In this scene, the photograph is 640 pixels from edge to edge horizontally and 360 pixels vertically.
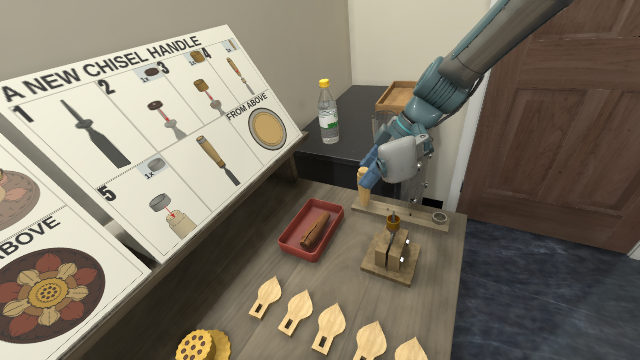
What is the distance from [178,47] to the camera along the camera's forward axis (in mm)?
493

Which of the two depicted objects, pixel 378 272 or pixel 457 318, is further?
pixel 457 318

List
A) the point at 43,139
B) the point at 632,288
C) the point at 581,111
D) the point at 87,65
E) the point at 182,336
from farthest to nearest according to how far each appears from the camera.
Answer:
the point at 632,288 > the point at 581,111 > the point at 182,336 > the point at 87,65 > the point at 43,139

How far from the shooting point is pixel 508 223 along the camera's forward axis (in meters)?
1.51

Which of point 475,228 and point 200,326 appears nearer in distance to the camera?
point 200,326

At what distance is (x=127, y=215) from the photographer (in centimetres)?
37.8

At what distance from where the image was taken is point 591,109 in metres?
1.05

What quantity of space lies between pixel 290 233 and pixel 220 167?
0.23 m

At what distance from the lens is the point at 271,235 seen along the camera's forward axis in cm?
64.7

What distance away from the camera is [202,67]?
1.701ft

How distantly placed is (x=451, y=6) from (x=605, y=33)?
52.8 centimetres

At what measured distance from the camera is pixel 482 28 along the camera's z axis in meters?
0.32

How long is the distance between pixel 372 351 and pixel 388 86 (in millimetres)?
1218

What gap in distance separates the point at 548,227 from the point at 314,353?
1593 mm

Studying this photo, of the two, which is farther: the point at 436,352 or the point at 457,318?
the point at 457,318

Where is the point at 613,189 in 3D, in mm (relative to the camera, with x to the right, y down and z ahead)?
(1326, 43, 1175)

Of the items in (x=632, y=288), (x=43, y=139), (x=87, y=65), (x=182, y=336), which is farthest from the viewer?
(x=632, y=288)

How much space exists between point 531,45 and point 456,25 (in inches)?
11.51

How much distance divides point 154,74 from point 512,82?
4.321 feet

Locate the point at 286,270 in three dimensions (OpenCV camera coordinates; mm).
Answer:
(-72, 195, 561)

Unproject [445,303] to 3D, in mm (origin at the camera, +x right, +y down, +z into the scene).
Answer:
(224, 220, 463)

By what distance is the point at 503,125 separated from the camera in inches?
48.32

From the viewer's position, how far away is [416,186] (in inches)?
47.61
